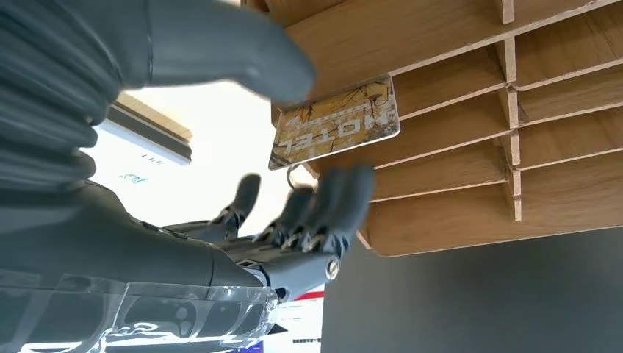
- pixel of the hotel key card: (334,122)
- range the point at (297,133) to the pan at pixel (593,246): Pan not visible.
